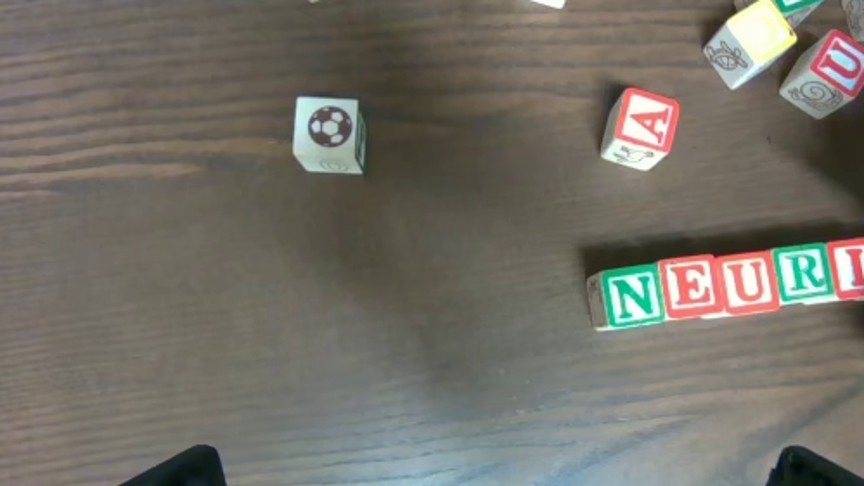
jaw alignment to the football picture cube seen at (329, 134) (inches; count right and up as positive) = -3, 1
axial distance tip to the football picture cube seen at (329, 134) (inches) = 8
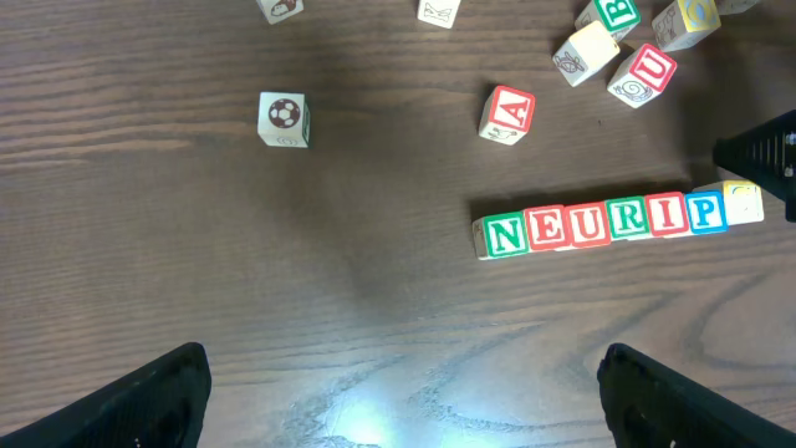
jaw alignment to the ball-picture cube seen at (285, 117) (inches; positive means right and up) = -3, 1
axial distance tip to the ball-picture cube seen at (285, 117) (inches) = 8
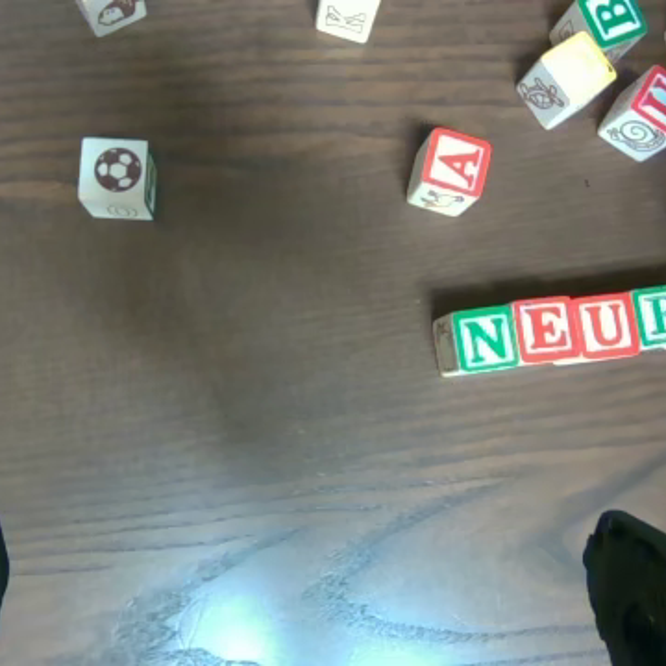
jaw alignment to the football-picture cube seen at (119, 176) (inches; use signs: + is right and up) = -3, 1
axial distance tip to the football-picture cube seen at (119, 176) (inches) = 8
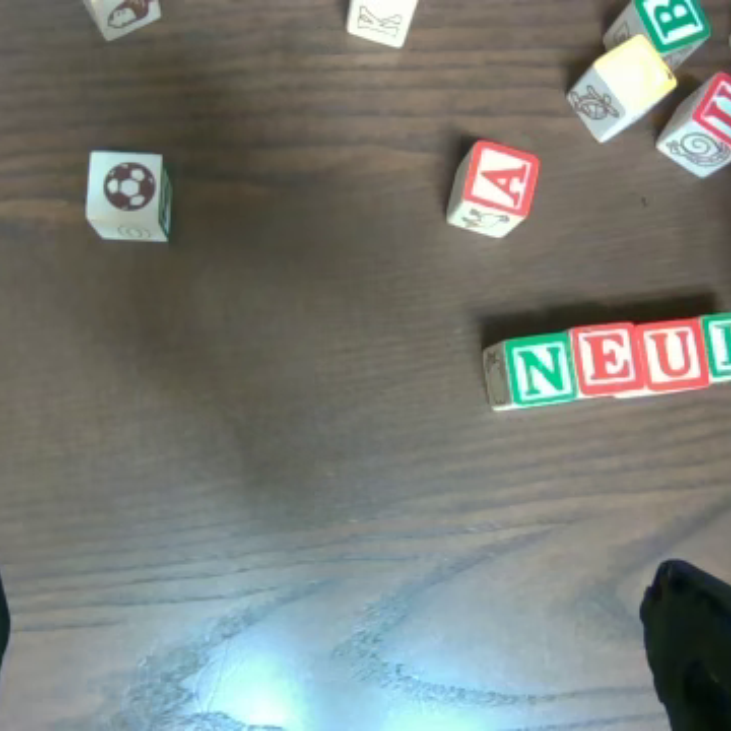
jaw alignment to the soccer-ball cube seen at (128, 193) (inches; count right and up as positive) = -3, 1
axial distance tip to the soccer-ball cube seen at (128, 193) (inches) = 8
